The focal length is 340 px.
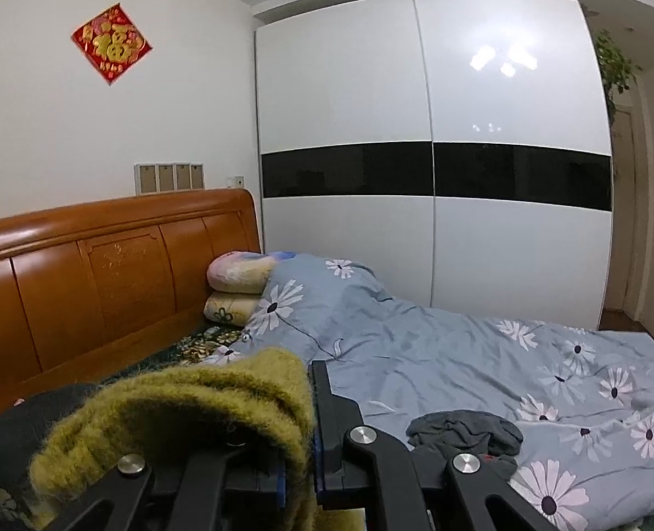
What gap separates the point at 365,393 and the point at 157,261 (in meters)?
0.966

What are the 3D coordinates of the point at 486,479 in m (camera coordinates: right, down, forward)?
(0.038, 0.047, 0.059)

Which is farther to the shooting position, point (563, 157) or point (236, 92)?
point (236, 92)

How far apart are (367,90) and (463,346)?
1.485 m

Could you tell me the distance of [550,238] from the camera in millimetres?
1488

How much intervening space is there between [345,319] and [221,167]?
3.931 feet

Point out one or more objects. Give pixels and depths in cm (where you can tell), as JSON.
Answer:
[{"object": "dark grey garment", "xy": [464, 431], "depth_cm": 61.8}, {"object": "black garment", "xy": [20, 434]}, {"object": "orange wooden headboard", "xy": [75, 291], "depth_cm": 91.1}, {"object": "white wardrobe", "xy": [432, 126], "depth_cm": 166.9}, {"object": "sweater", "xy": [196, 423]}, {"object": "blue floral duvet", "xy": [459, 346], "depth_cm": 115.5}]

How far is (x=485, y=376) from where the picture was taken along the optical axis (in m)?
0.936

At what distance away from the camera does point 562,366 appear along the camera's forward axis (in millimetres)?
892

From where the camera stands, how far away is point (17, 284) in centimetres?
71.1

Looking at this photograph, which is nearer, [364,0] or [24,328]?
[24,328]

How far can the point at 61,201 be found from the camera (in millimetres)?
997

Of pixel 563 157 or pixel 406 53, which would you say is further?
pixel 406 53

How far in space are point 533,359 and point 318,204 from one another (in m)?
1.492

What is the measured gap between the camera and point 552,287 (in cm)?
151.1

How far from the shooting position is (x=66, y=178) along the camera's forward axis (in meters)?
1.004

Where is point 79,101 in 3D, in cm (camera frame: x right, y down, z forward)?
(-100.3, -71.4, 99.3)

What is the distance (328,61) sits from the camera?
6.008 feet
